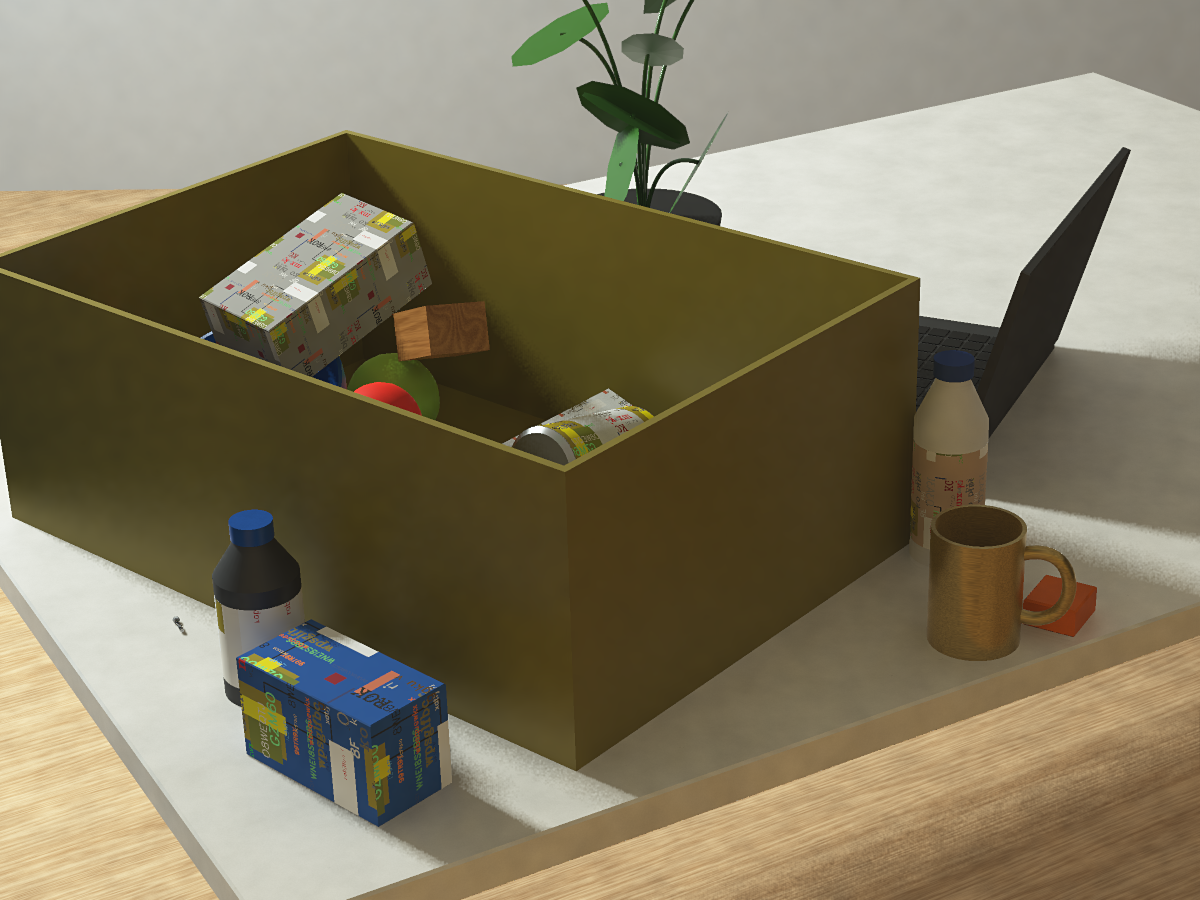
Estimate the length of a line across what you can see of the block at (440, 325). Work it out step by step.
True span ≈ 4.1 cm
Edge pixels: (438, 305), (444, 356)
Span in pixels = √((444 - 438)² + (356 - 305)²) = 51 px
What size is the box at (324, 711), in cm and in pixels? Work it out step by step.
True span ≈ 15.8 cm
Edge pixels: (237, 668), (451, 775)
Span in pixels = √((451 - 237)² + (775 - 668)²) = 239 px
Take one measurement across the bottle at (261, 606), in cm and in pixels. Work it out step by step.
True span ≈ 5.8 cm
Edge pixels: (216, 611), (302, 602)
Span in pixels = √((302 - 216)² + (611 - 602)²) = 86 px
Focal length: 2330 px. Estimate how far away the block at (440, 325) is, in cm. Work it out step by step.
Depth = focal length × true span / span in pixels = 2330 × 4.1 / 51 = 187.3 cm
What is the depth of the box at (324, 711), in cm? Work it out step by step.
Depth = focal length × true span / span in pixels = 2330 × 15.8 / 239 = 154.0 cm
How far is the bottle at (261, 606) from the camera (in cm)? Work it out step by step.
Depth = focal length × true span / span in pixels = 2330 × 5.8 / 86 = 157.1 cm
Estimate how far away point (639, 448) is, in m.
1.492
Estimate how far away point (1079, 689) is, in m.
2.884
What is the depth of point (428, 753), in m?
1.498
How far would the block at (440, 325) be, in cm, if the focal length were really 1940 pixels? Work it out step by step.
Depth = focal length × true span / span in pixels = 1940 × 4.1 / 51 = 156.0 cm
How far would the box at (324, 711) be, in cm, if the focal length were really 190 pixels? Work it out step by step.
Depth = focal length × true span / span in pixels = 190 × 15.8 / 239 = 12.6 cm
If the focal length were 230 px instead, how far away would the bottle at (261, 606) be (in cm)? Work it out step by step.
Depth = focal length × true span / span in pixels = 230 × 5.8 / 86 = 15.5 cm
